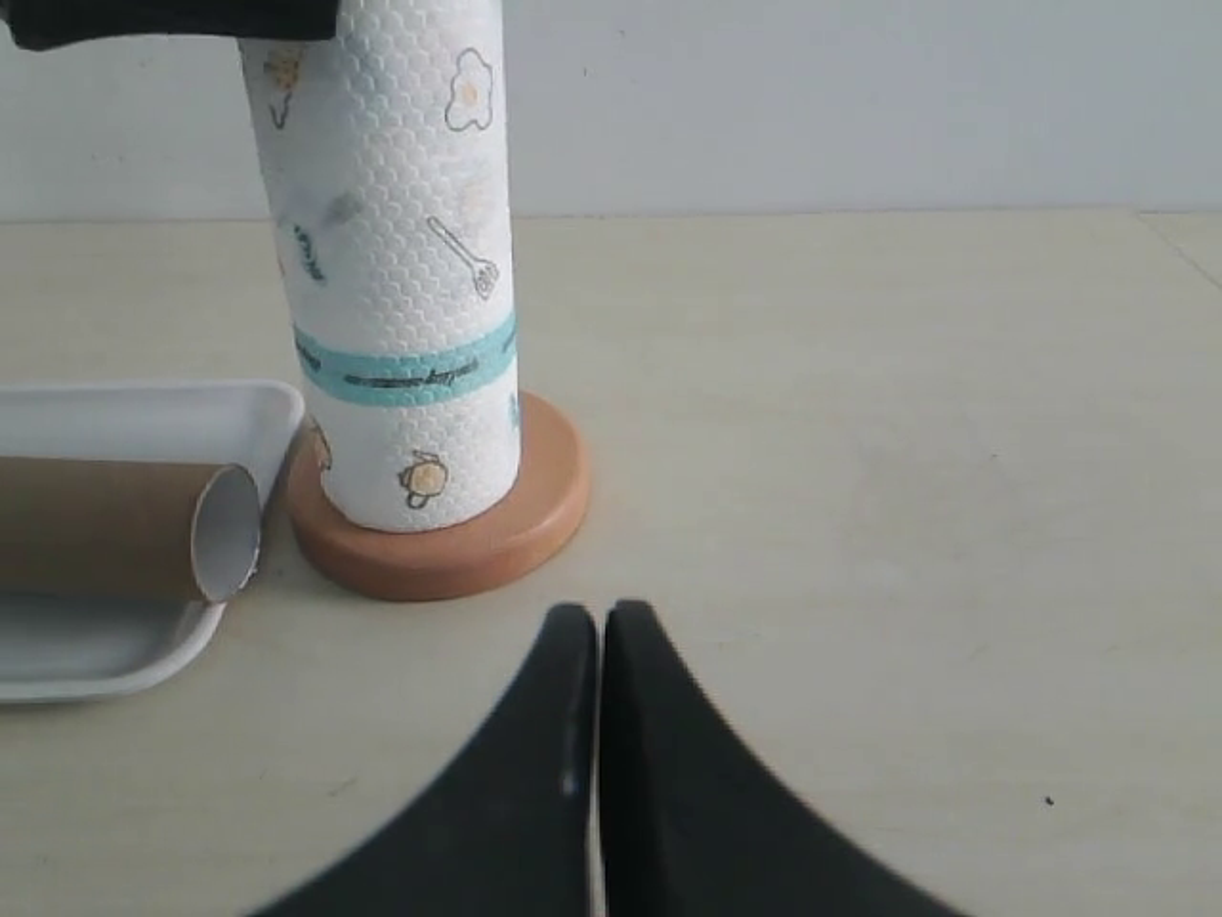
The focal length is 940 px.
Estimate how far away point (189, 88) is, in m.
0.618
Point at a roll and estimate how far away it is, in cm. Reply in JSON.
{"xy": [379, 123], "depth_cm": 26.7}
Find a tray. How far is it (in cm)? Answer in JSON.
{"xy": [65, 648], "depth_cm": 34.7}
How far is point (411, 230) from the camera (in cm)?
29.0
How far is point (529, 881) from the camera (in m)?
0.062
